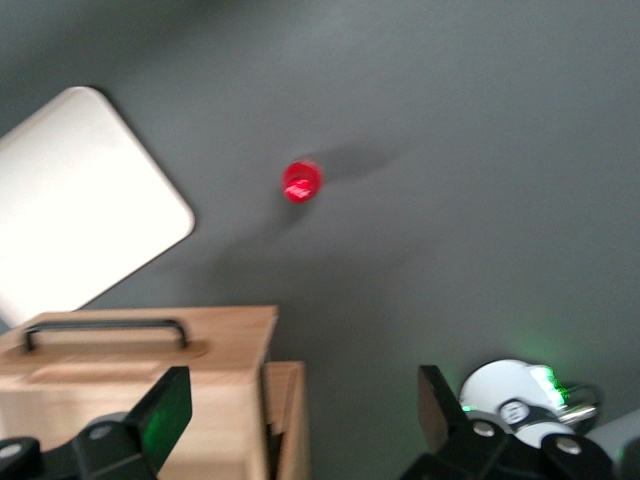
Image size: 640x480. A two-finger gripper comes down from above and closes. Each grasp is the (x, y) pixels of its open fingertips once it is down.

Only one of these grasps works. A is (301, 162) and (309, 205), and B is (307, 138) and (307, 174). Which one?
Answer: A

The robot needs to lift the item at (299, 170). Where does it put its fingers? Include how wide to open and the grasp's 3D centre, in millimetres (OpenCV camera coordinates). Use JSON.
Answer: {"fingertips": [[275, 178], [324, 188]], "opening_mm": 62, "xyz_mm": [-30, -70, 477]}

